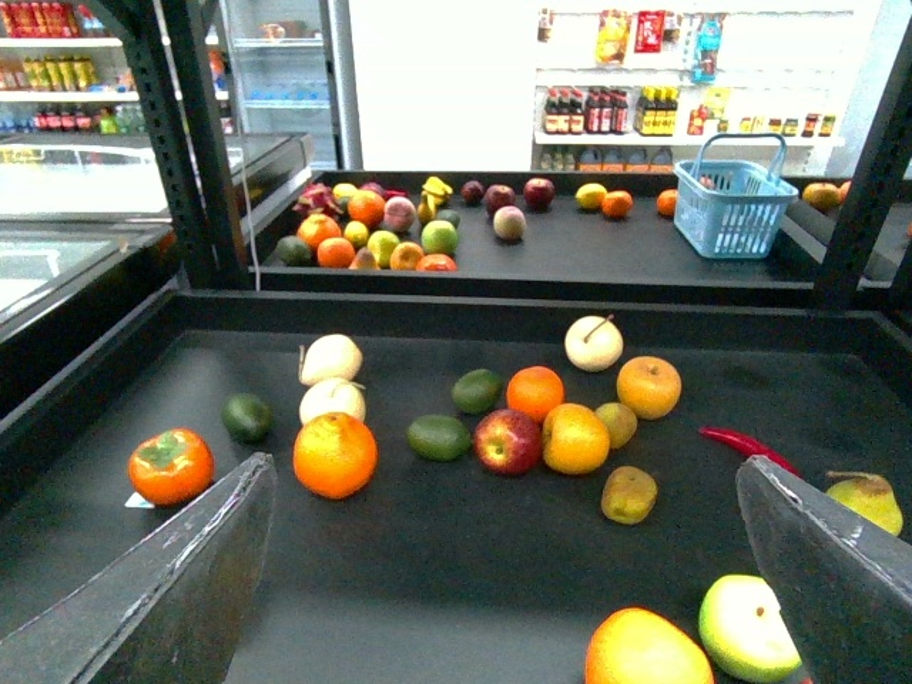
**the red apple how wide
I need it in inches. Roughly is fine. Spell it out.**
Three inches.

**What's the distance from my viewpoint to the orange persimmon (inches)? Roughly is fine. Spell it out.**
Twenty-five inches.

